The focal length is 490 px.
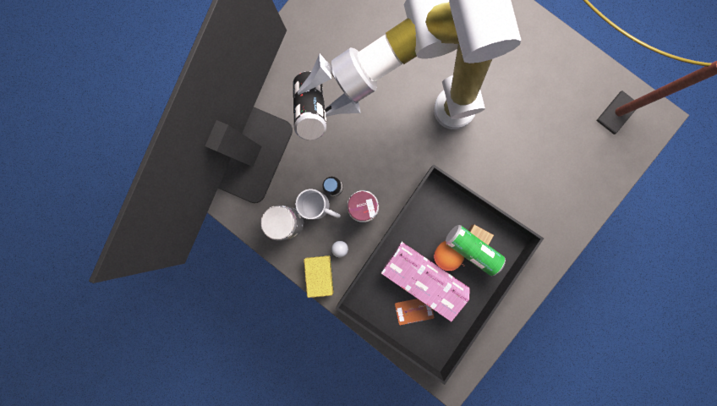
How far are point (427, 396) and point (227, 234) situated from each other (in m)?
1.094

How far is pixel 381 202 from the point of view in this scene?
1201mm

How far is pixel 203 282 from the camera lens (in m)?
2.118

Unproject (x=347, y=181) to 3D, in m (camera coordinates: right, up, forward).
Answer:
(-0.028, 0.053, 1.206)

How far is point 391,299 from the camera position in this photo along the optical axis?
3.898 ft

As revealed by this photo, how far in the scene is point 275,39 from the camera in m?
1.069

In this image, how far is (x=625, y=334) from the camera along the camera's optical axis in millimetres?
2035

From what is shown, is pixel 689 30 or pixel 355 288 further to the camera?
pixel 689 30

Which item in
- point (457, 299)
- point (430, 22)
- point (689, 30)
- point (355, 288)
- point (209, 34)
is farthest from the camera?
point (689, 30)

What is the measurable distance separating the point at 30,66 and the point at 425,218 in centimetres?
201.7

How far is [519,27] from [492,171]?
1.182ft

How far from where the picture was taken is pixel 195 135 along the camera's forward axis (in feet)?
2.902

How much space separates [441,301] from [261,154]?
557 mm

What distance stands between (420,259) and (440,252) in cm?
4.8

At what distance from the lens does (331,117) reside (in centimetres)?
121.4

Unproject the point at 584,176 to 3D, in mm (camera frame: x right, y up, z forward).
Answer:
(546, 64, 1183)

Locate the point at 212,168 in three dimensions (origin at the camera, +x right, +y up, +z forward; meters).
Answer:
(-0.307, 0.072, 1.030)

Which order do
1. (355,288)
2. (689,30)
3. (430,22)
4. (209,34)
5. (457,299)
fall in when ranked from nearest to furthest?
(430,22)
(209,34)
(457,299)
(355,288)
(689,30)

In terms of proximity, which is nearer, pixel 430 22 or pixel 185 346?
pixel 430 22

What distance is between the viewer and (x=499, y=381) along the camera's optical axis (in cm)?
205.0

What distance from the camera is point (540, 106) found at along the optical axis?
1.193 meters

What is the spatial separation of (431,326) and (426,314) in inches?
1.21

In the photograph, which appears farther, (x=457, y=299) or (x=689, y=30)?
(x=689, y=30)
